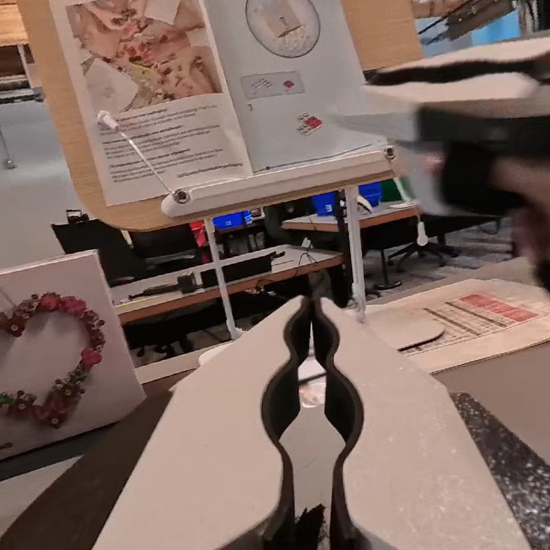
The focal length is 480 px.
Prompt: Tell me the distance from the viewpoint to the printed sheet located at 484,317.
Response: roughly 18.1 in

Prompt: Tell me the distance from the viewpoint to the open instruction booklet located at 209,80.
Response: roughly 17.4 in

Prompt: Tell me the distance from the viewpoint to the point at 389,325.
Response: roughly 19.4 in

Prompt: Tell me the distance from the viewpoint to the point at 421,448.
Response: roughly 3.0 in

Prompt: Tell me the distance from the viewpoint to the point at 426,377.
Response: roughly 3.8 in

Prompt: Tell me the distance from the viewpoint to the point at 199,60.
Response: roughly 17.4 in

